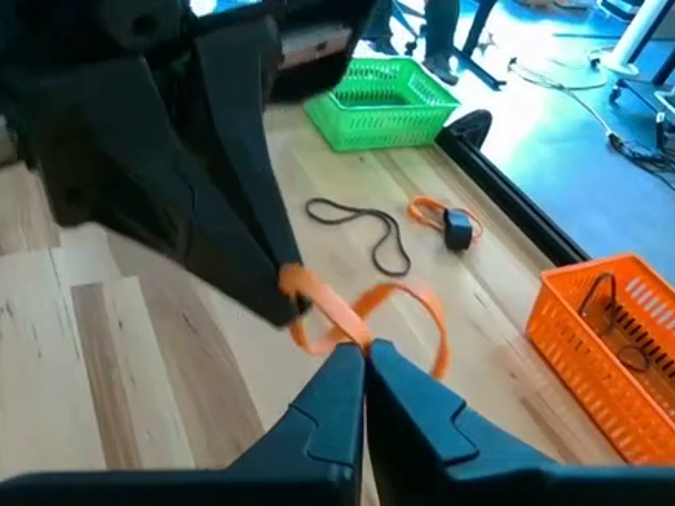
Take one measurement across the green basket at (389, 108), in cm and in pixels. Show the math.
Actual span ≈ 16.2 cm
Opposite edges: (305, 108), (453, 97)
Apparent span = √((453 - 305)² + (108 - 97)²) = 148 px
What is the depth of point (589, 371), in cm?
34.4
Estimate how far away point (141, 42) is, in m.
0.130
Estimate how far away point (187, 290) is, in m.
0.357
